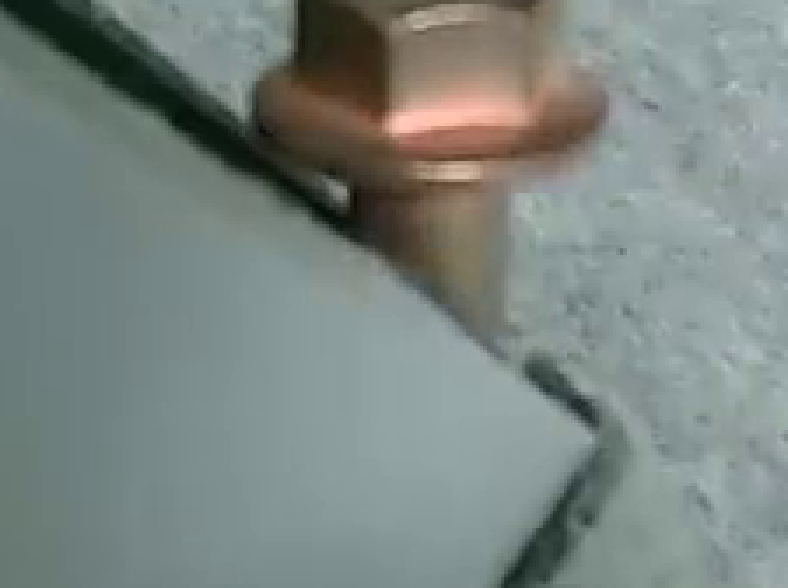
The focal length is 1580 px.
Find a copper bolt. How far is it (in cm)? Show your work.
Pixel: (429, 85)
Opposite edges: (294, 44), (546, 166)
Size in pixels = √((546 - 294)² + (166 - 44)²) = 280 px
True size ≈ 1.7 cm
Distance = focal length × true size / size in pixels = 1580 × 1.7 / 280 = 9.6 cm
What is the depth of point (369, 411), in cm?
9.1
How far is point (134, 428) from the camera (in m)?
0.07
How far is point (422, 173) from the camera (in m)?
0.09
